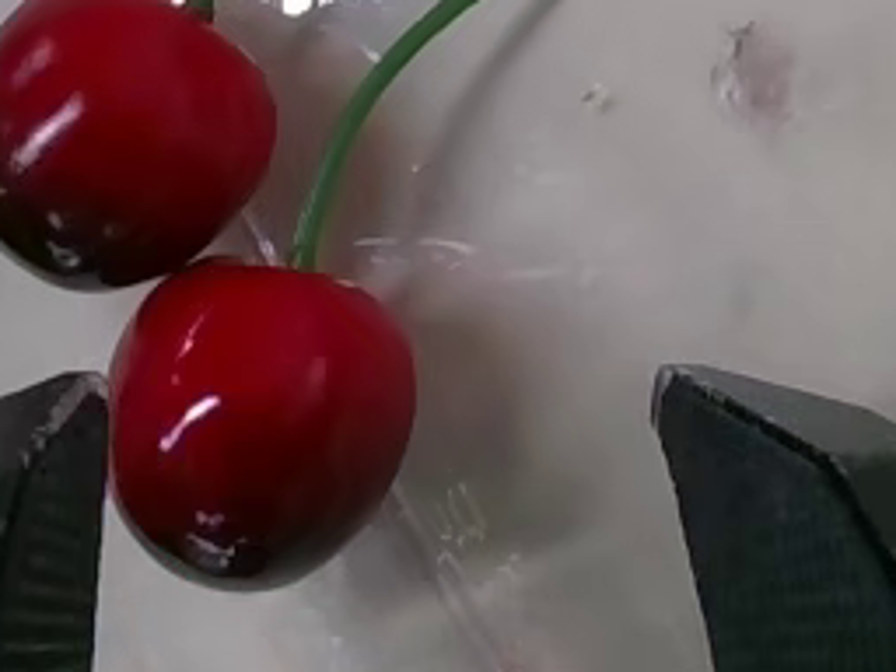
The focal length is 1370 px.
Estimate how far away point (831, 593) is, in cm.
7.7
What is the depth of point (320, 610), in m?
0.14
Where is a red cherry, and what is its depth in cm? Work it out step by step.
Location: (117, 124)
Endpoints: (0, 27), (211, 237)
Size in pixels = sqrt((211 - 0)**2 + (237 - 27)**2) = 298 px
Physical size ~ 2.6 cm
Depth = focal length * physical size / size in pixels = 1370 * 2.6 / 298 = 12.0 cm
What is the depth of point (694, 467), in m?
0.11
